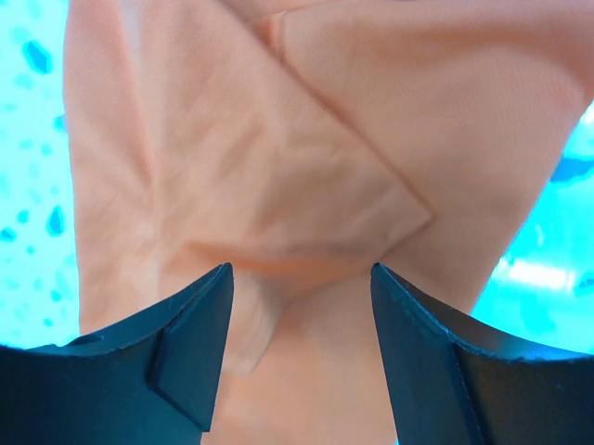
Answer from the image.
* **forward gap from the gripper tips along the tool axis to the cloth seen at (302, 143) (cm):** 5.3
